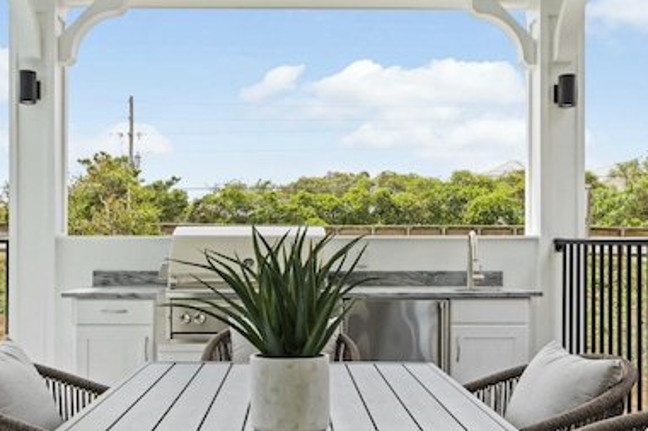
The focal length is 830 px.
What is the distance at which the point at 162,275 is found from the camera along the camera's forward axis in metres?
4.77

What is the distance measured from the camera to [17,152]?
4.70 metres

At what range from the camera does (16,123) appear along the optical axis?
15.4 ft

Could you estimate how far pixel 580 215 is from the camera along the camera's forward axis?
4977 mm

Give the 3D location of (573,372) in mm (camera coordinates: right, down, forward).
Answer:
(652, 411, 2169)

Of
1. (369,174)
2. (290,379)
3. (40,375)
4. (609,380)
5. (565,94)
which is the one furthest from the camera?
(369,174)

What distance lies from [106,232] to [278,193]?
1.25 meters

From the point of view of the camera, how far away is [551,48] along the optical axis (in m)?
4.95

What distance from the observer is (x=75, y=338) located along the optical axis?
4284mm

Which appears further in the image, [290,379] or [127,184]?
[127,184]

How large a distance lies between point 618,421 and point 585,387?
1.04 feet

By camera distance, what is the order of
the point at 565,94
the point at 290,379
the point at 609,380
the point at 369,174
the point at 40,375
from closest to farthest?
1. the point at 290,379
2. the point at 609,380
3. the point at 40,375
4. the point at 565,94
5. the point at 369,174

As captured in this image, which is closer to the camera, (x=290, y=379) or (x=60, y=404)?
(x=290, y=379)

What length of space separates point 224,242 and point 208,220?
4.03 feet

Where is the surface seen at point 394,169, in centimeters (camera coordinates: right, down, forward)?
(50, -32, 588)

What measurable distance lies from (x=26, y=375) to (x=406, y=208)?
386 centimetres

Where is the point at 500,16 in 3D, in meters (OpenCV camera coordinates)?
(1.04, -1.18, 5.00)

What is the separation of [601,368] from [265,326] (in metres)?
0.99

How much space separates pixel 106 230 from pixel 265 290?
3801 mm

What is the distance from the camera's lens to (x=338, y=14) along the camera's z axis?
7634 millimetres

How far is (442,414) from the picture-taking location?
1879mm

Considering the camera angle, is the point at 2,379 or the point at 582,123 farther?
the point at 582,123

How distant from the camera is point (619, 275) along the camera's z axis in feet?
13.4
